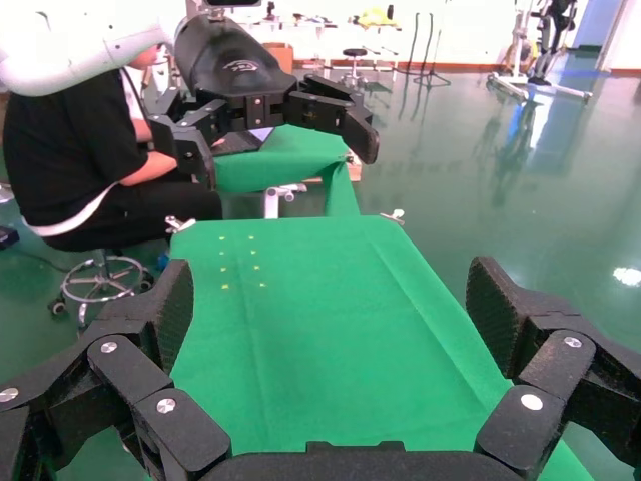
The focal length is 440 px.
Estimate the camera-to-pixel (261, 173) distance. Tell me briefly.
That's 1522 mm.
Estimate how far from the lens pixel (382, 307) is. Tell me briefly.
It's about 841 mm away.
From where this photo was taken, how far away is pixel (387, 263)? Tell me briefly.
It's about 967 mm away.
